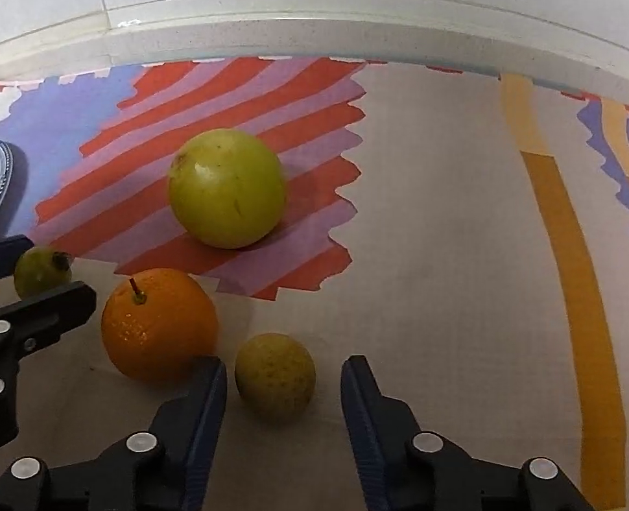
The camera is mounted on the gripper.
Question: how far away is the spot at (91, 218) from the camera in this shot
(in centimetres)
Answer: approximately 18.7 cm

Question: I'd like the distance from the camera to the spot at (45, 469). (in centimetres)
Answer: approximately 5.8 cm

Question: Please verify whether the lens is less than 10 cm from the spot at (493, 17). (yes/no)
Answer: no

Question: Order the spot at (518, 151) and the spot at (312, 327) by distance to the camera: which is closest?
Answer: the spot at (312, 327)

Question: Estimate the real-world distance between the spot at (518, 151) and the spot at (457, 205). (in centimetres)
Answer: approximately 7.2 cm

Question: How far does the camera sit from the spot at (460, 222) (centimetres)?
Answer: approximately 17.9 cm

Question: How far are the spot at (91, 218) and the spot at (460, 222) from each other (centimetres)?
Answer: approximately 18.6 cm

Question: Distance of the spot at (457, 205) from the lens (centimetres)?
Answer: approximately 18.6 cm

